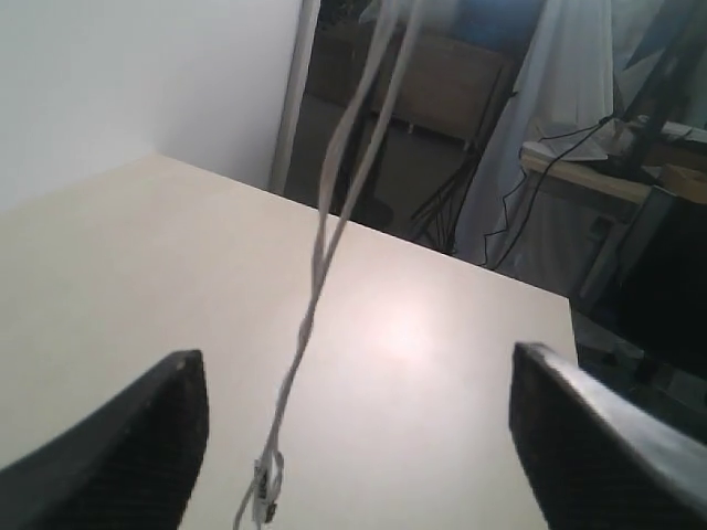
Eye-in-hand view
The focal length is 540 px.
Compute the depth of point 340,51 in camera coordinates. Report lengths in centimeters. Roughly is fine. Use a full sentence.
The scene depth at point 340,51 is 363 centimeters.
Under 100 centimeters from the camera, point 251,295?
yes
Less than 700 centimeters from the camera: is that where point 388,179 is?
yes
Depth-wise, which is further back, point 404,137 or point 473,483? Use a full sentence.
Between point 404,137 and point 473,483, the greater distance from the camera belongs to point 404,137.
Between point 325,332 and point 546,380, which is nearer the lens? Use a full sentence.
Of the two, point 546,380 and point 325,332, the one nearest the camera is point 546,380.
